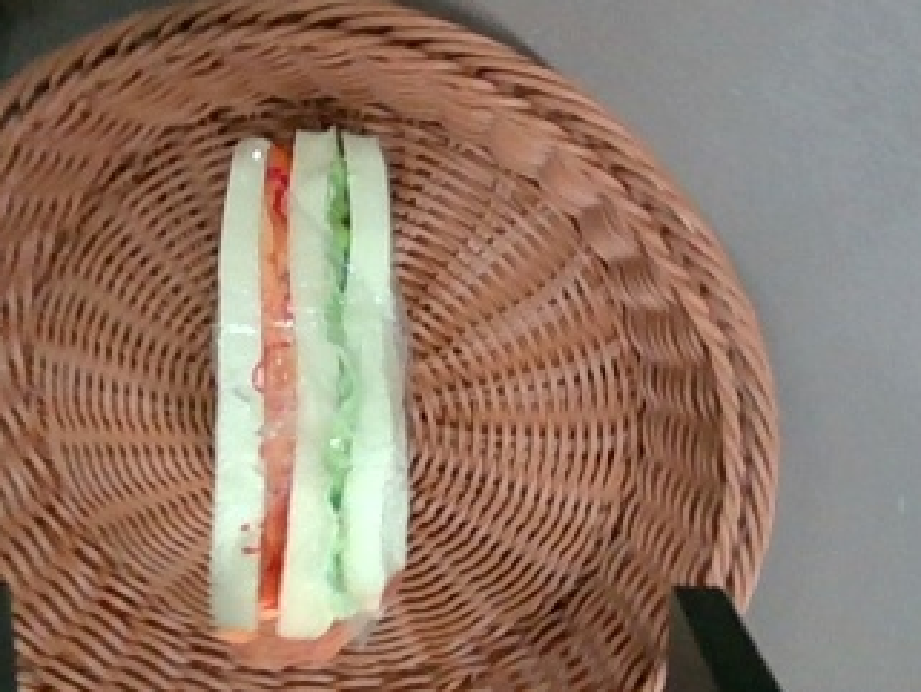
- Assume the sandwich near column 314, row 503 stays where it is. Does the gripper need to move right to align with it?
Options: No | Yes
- No
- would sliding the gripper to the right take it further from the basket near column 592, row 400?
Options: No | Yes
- No
